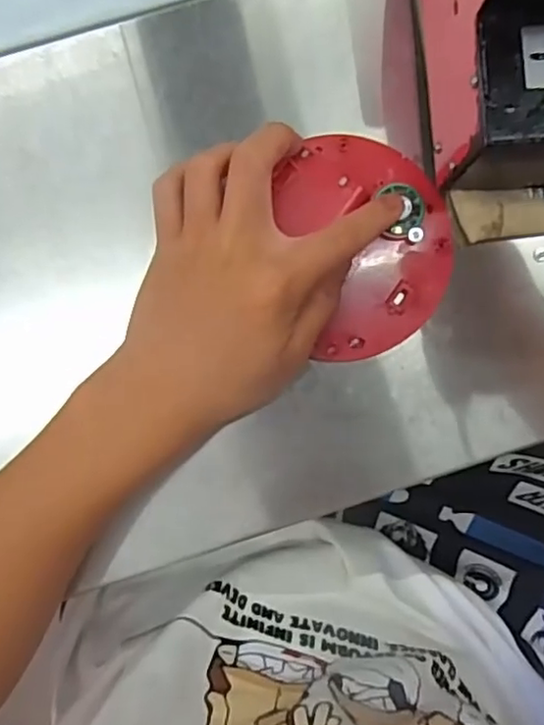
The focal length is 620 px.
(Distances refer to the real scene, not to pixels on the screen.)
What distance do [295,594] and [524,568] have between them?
0.197m

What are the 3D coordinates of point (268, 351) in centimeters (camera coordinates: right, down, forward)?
(-0.2, -0.6, 29.6)

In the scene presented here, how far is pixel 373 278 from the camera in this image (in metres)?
0.339

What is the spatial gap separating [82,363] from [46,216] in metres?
0.082

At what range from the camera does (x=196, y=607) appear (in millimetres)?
368

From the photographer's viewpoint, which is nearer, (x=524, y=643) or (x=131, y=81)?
(x=131, y=81)

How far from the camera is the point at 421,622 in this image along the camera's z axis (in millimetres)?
419

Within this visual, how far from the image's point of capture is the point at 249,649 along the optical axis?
1.205 ft

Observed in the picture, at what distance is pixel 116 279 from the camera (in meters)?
0.344

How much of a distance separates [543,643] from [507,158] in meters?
0.359

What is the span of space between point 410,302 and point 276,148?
0.374 feet

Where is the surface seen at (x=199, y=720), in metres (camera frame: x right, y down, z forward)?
(-0.035, 0.174, 0.317)

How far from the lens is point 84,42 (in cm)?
33.9

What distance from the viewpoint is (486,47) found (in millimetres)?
253

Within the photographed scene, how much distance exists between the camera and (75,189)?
335 millimetres

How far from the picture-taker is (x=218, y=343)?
28.3cm

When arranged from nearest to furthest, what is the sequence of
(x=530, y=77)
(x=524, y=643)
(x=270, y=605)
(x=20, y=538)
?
(x=530, y=77)
(x=20, y=538)
(x=270, y=605)
(x=524, y=643)

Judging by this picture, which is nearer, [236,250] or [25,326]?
[236,250]

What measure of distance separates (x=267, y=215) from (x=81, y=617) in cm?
32.9

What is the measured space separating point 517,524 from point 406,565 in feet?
0.409

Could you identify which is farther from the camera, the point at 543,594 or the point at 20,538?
the point at 543,594

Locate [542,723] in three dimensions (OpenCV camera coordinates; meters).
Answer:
(0.183, 0.243, 0.434)

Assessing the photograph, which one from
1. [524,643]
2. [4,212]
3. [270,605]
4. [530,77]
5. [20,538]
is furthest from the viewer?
[524,643]
